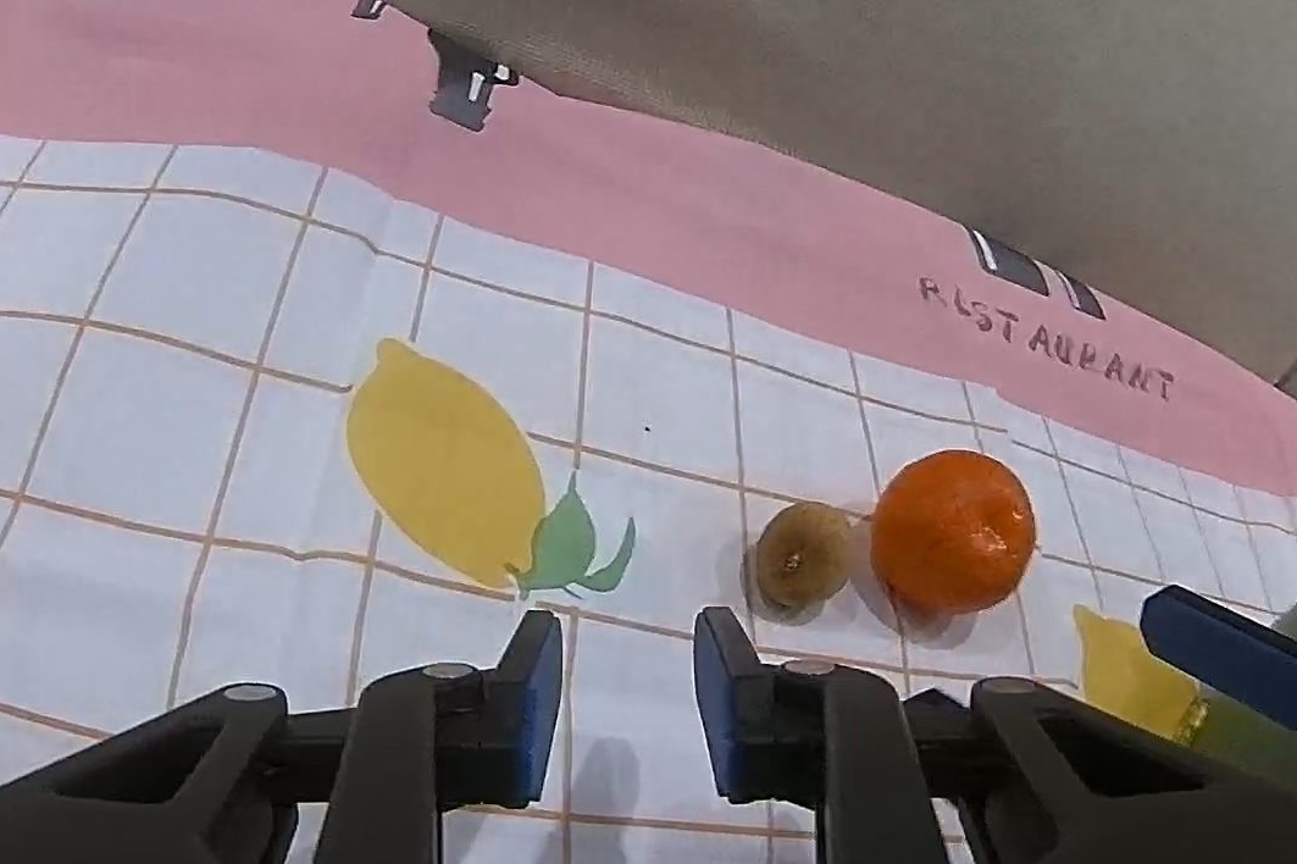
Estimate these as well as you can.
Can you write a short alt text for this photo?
A black gripper reaches over a checked tablecloth with a lemon print, where two pieces of fruit sit side by side.
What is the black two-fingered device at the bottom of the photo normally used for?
Gripping and picking up objects
Estimate how far the small brown kiwi seen at (803, 557) lies from the white checked cloth seen at (83, 454) in the physical scene.
about 17.8cm
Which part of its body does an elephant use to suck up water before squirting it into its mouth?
Its trunk
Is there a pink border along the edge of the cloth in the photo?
Yes, the cloth has a pink border.
To grasp the small brown kiwi seen at (803, 557), what opening width is needed?
about 2.7cm
